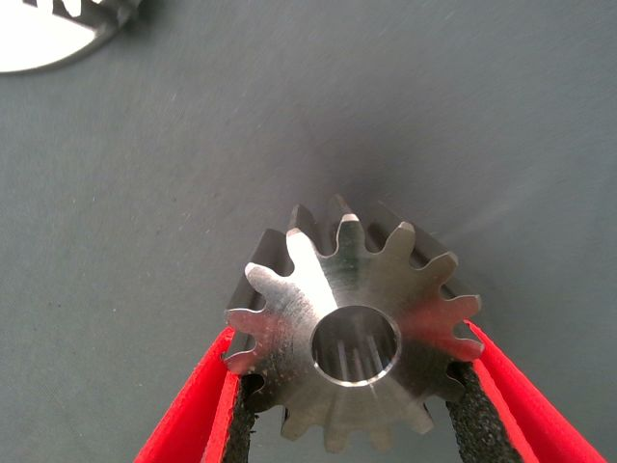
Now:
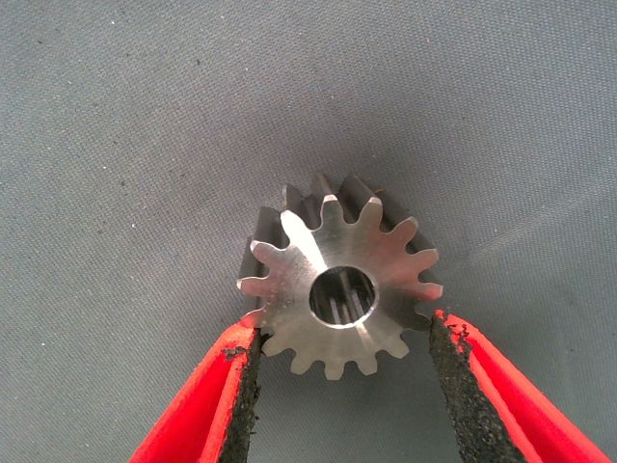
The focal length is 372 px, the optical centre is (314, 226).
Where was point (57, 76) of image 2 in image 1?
[136, 130]
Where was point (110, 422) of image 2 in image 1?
[158, 368]
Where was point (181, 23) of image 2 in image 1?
[218, 96]
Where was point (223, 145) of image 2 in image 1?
[243, 175]
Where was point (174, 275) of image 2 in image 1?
[207, 263]
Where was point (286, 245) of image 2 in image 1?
moved
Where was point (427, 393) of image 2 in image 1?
hidden
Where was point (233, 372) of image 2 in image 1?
on the gripper
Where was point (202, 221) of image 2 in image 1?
[228, 226]
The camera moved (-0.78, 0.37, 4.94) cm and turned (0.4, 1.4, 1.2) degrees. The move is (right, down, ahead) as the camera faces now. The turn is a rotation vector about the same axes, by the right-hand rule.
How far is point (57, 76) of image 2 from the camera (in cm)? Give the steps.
Match in image 1: (136, 130)
Lens distortion: small
Without the rotation = (136, 130) rotated by (-0.4, -1.4, -1.2) degrees = (123, 135)
Shift in x = 123 - 57 = 66 px
Pixels from centre = 123 - 314 = -191 px
Depth = (focal length * move right - pixels from centre * move ahead) / shift = (372 * (-0.78) - (-191) * 4.94) / 66 = (-290.16 - (-943.54)) / 66 = 653.38 / 66 = 9.9 cm
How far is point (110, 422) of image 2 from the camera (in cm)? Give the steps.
Match in image 1: (158, 368)
Lens distortion: small
Without the rotation = (158, 368) rotated by (-0.4, -1.4, -1.2) degrees = (150, 376)
Shift in y = 376 - 422 = -46 px
Pixels from centre = 376 - 226 = 150 px
Depth = (focal length * move down - pixels from centre * move ahead) / shift = (372 * 0.37 - 150 * 4.94) / (-46) = (137.64 - 741) / (-46) = -603.36 / (-46) = 13.1 cm
